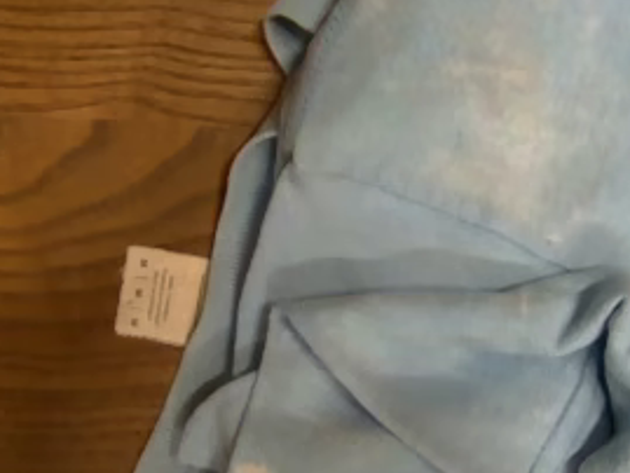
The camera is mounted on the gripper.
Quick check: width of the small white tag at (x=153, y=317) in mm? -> 23 millimeters
